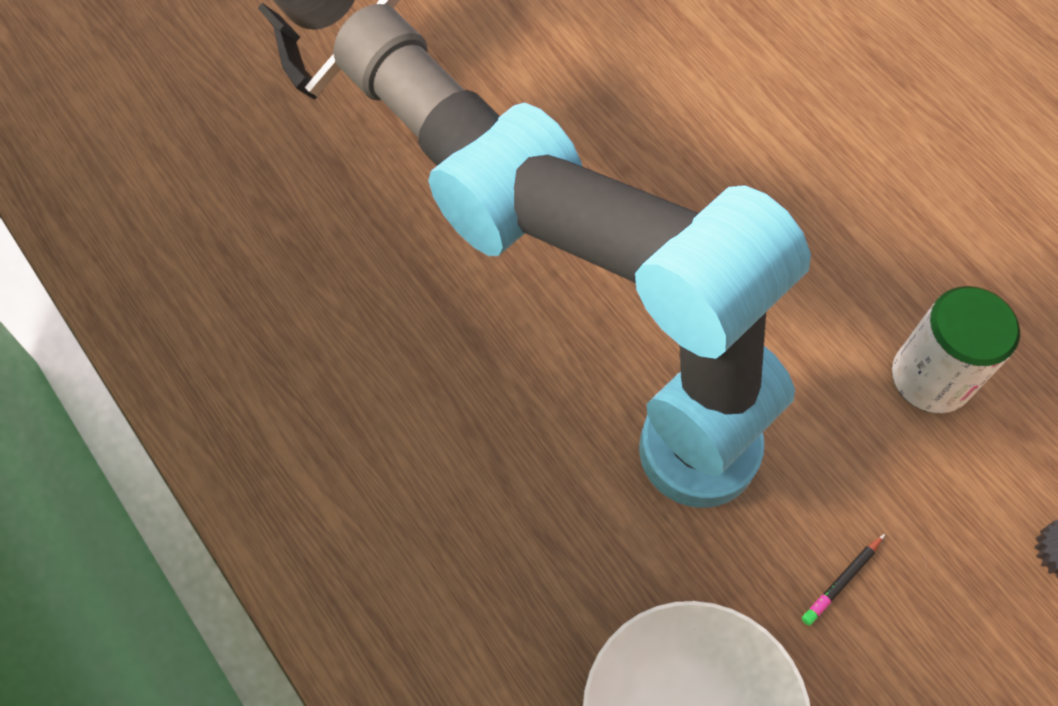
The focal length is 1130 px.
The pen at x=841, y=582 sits 94.1 cm from the camera.
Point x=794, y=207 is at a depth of 110.8 cm.
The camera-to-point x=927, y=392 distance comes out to 98.7 cm.
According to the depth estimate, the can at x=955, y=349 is 92.3 cm from the camera.
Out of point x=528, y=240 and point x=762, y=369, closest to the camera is point x=762, y=369.
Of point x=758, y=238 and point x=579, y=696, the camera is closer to point x=758, y=238.
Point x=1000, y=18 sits 121.7 cm from the camera.
